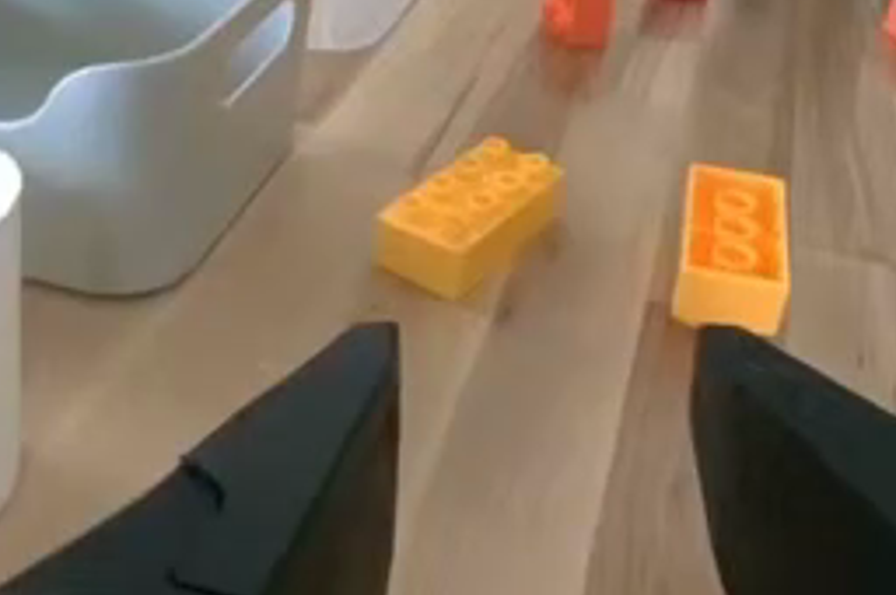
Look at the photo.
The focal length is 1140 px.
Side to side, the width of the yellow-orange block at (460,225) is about 4 centimeters.
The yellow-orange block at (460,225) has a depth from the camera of 35 centimeters.
